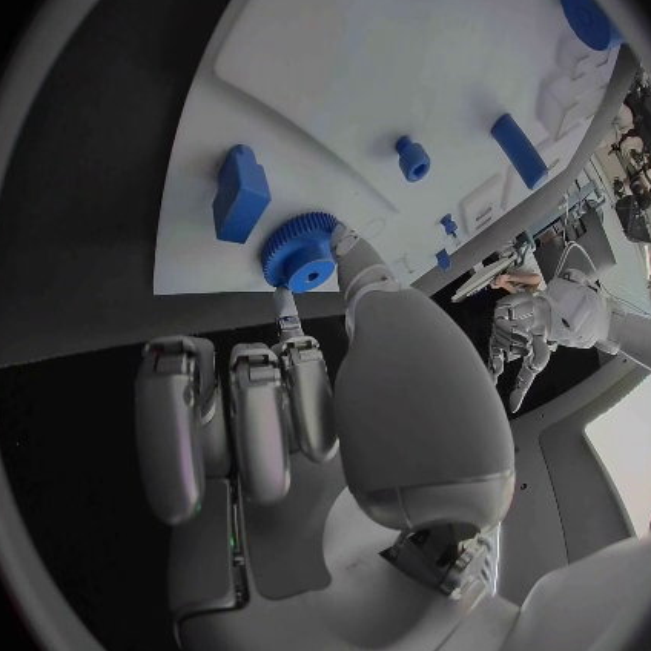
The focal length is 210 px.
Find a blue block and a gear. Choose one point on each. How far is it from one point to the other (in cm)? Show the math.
Blue block: at (238, 192), depth ~ 5.5 cm
Gear: at (300, 252), depth ~ 12.1 cm
Gap across the image ~ 0.7 cm
Depth gap = 12.1 - 5.5 = 6.6 cm
Total distance = sqrt(gap across the image**2 + depth gap**2) = sqrt(0.7**2 + 6.6**2) = 6.6 cm
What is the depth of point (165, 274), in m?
0.09
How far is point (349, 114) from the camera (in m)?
0.06
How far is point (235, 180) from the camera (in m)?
0.06
